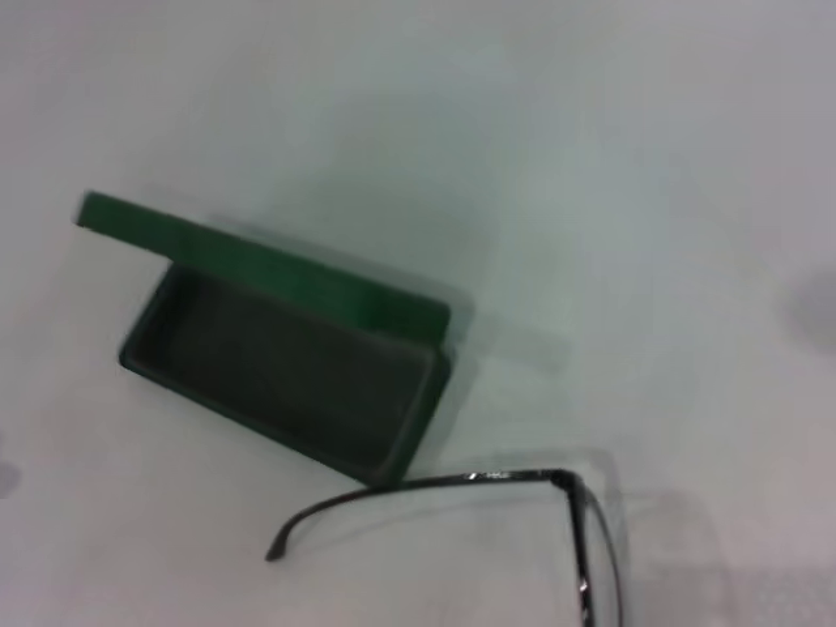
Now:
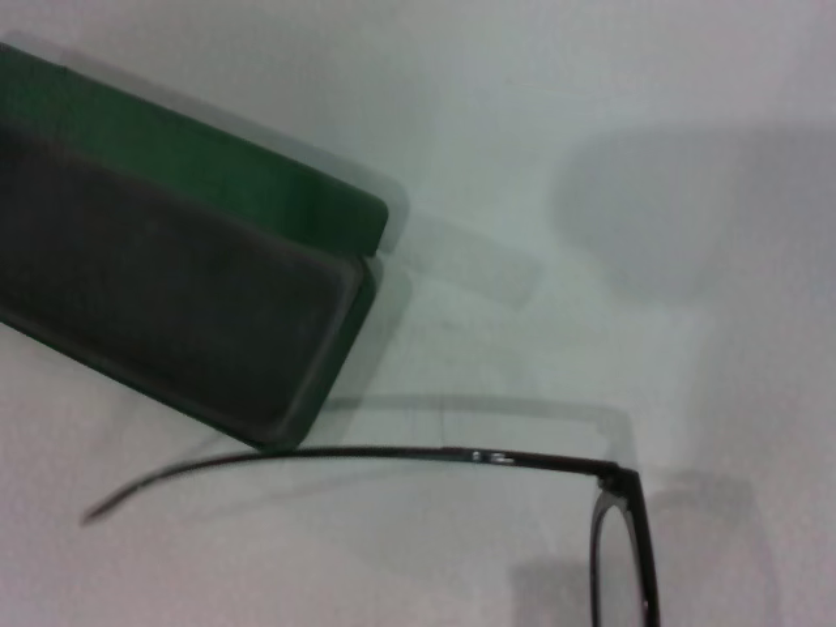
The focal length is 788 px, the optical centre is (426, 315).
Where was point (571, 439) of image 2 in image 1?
[598, 474]
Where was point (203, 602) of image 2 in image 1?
[332, 601]
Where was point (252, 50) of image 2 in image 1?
[367, 205]
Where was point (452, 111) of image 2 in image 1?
[505, 235]
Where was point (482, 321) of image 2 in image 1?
[529, 388]
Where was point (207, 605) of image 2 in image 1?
[335, 603]
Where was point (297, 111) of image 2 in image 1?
[396, 245]
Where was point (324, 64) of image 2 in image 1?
[415, 210]
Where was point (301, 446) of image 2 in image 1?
[399, 485]
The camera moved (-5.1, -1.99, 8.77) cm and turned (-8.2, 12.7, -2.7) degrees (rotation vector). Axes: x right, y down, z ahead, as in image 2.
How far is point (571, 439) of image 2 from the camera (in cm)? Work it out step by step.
In image 1: (598, 474)
Lens distortion: small
Without the rotation = (598, 474) rotated by (8.2, -12.7, 2.7) degrees = (414, 360)
Shift in x = 414 − 571 = -157 px
Pixels from centre = 414 − 426 = -12 px
Depth = (focal length × move right − pixels from centre × move ahead) / shift = (788 × (-5.1) − (-12) × 8.77) / (-157) = (-4018.8 − (-105.24)) / (-157) = -3913.56 / (-157) = 24.9 cm
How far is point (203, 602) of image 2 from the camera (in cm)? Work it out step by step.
In image 1: (332, 601)
Lens distortion: small
Without the rotation = (332, 601) rotated by (8.2, -12.7, 2.7) degrees = (143, 481)
Shift in y = 481 − 602 = -121 px
Pixels from centre = 481 − 315 = 166 px
Depth = (focal length × move down − pixels from centre × move ahead) / shift = (788 × (-1.99) − 166 × 8.77) / (-121) = (-1568.12 − 1455.82) / (-121) = -3023.94 / (-121) = 25.0 cm
